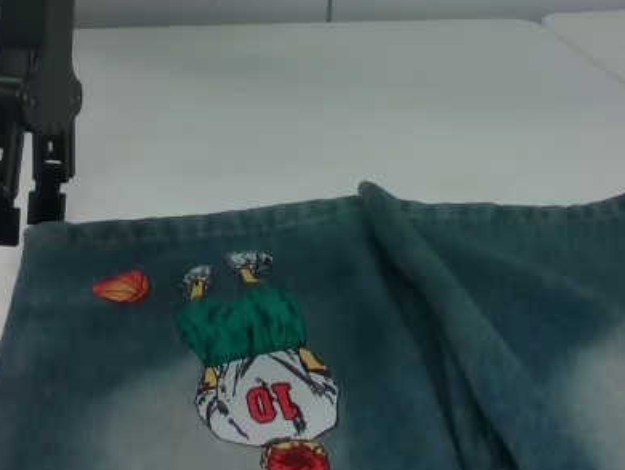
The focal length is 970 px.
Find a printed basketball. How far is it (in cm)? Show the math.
Location: (122, 283)
Edge pixels: (93, 286), (149, 286)
Span in pixels = 149 − 93 = 56 px
Physical span ≈ 2.7 cm
Depth = focal length × physical span / span in pixels = 970 × 2.7 / 56 = 46.8 cm
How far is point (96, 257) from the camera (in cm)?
49.3
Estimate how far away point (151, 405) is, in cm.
40.1
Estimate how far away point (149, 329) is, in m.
0.445
